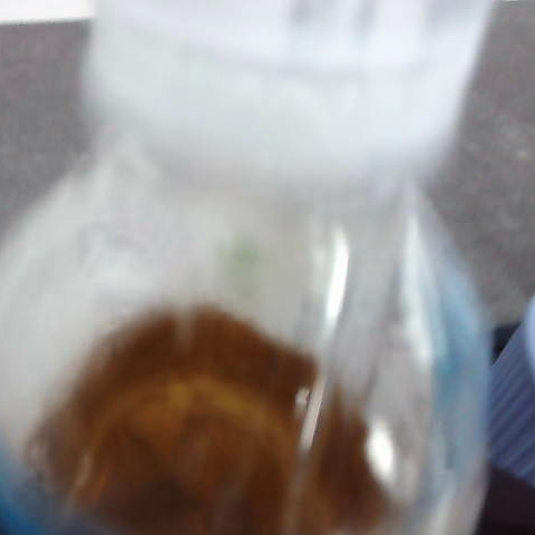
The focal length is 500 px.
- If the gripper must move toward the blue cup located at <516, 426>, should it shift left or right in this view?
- Right
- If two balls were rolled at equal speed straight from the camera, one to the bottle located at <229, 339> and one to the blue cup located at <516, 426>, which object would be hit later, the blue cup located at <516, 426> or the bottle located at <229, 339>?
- The bottle
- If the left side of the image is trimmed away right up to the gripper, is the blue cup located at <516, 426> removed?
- No
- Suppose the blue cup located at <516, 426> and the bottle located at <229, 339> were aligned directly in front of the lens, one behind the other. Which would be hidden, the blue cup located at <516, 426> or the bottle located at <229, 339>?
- The bottle
